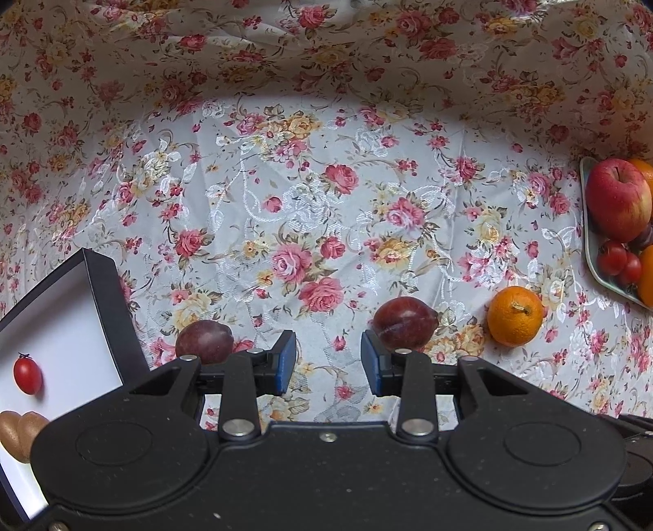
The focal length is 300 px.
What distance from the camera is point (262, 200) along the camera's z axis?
0.22 m

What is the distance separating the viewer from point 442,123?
0.24 meters

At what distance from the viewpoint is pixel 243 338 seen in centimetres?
19.7

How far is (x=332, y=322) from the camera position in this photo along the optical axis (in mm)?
200

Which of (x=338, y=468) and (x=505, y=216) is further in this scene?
(x=505, y=216)

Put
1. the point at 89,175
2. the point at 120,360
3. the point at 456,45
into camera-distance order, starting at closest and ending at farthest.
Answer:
the point at 120,360 → the point at 456,45 → the point at 89,175

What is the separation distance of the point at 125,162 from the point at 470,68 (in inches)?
12.83

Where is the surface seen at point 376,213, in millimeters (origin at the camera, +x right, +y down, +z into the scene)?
(34, -38, 218)

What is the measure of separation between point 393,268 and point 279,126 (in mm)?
149

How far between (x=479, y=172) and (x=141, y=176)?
295 mm

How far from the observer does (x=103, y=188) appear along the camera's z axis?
0.23 m

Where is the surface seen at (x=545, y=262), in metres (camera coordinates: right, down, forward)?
(0.182, -0.003, 0.211)

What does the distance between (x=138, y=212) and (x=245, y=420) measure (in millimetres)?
227

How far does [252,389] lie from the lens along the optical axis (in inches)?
3.06

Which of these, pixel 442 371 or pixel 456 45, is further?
pixel 456 45

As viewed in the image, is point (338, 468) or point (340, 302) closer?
point (338, 468)

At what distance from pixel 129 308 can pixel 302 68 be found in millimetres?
255

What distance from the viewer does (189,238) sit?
8.39 inches

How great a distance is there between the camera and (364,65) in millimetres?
230

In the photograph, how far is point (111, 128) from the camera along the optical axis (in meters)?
0.24

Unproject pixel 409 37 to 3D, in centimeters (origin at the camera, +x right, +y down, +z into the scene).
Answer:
(6.4, -18.2, 18.8)

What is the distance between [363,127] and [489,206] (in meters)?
0.12

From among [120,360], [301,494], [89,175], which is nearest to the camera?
[301,494]
